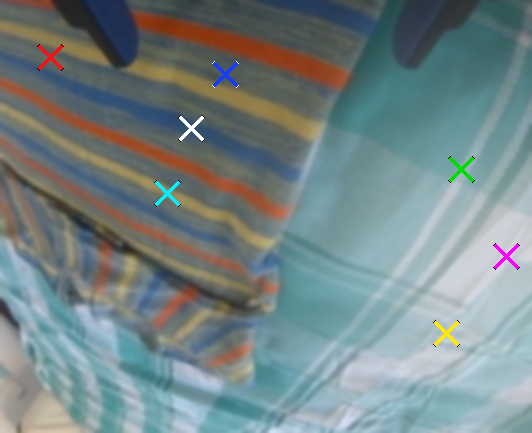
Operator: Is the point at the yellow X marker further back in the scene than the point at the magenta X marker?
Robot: yes
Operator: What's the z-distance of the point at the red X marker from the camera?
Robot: 18.7 cm
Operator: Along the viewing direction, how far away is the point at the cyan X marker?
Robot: 22.2 cm
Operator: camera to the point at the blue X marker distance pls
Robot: 15.7 cm
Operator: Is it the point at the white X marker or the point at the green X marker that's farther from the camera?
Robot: the point at the white X marker
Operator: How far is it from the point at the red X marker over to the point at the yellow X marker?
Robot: 33.5 cm
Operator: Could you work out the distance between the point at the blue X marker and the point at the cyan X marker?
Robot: 9.5 cm
